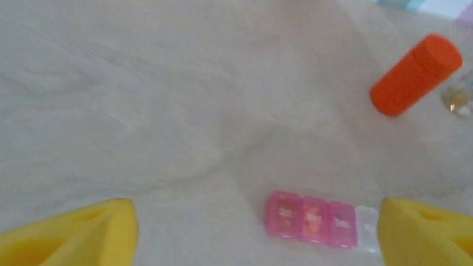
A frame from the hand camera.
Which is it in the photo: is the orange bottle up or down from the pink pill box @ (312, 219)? Up.
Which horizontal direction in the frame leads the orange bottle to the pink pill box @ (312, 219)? Left.
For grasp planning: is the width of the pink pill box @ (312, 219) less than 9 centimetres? Yep.
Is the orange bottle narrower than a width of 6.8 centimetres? Yep.
